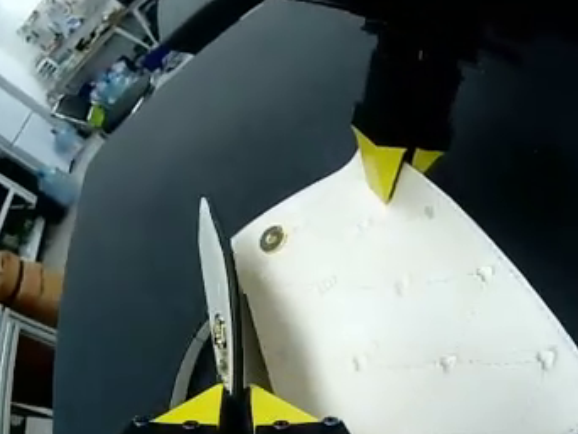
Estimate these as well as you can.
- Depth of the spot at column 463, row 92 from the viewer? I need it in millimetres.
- 244 millimetres.
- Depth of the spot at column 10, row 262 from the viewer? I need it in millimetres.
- 777 millimetres.
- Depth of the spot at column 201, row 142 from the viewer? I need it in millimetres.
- 415 millimetres.
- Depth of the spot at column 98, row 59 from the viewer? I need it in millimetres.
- 4090 millimetres.
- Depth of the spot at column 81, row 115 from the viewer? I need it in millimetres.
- 1453 millimetres.
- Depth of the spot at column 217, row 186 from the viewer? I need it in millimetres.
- 348 millimetres.
